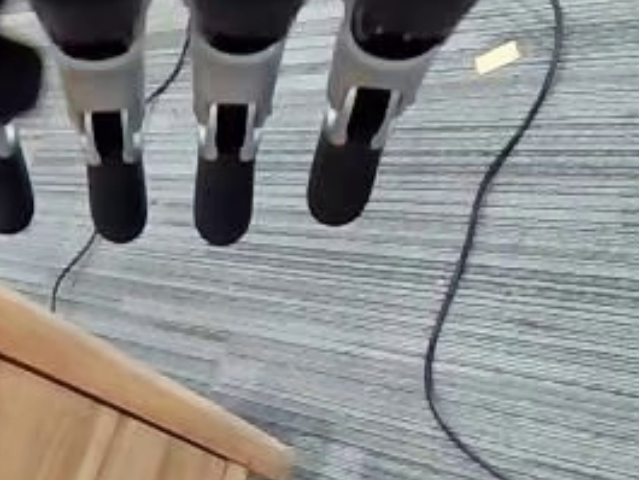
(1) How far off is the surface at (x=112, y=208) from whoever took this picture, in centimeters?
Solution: 19.2 cm
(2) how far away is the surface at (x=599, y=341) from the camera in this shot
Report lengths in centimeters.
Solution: 63.8 cm
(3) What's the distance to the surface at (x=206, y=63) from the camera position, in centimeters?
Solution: 16.3 cm
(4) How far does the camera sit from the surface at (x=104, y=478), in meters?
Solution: 0.464 m
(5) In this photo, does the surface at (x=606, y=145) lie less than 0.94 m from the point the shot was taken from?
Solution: Yep
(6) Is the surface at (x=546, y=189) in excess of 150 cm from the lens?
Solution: Nope
